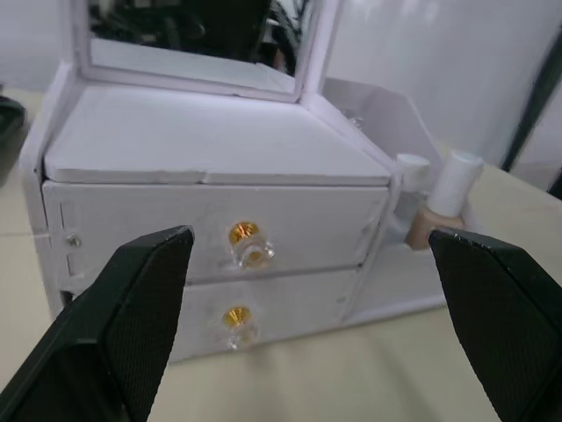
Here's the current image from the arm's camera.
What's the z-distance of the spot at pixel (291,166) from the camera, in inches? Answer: 6.1
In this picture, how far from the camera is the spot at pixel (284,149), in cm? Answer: 17.5
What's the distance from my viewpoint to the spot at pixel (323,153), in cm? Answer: 17.9
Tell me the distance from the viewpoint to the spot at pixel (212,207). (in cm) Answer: 14.3
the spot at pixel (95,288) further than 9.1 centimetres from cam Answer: No.
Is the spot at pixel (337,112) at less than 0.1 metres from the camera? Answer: No.
